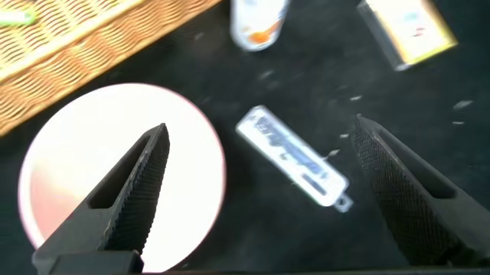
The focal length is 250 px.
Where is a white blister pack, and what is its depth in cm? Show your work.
Location: (261, 128)
Opposite edges: (245, 115), (349, 206)
Size in pixels = √((349 − 245)² + (206 − 115)²) = 138 px
Real size ≈ 14.6 cm
Depth = focal length × real size ÷ size in pixels = 250 × 14.6 ÷ 138 = 26.4 cm
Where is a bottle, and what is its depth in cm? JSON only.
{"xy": [257, 14], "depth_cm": 22.1}
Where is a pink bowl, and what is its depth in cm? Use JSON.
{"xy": [89, 134], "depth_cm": 23.1}
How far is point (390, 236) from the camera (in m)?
0.256
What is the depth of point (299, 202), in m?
0.258
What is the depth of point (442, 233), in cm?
6.6
